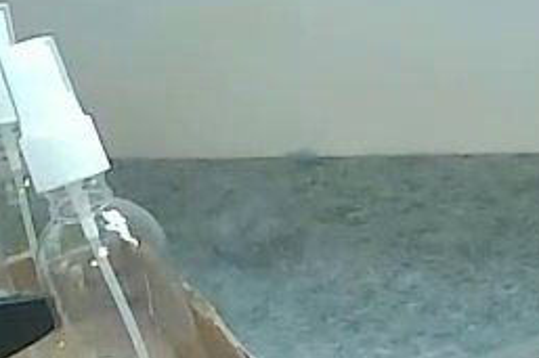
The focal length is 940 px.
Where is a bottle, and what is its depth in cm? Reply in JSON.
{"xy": [122, 302], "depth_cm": 28.8}
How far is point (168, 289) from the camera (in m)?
0.296
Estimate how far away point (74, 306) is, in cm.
29.5
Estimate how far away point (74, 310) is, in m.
0.296
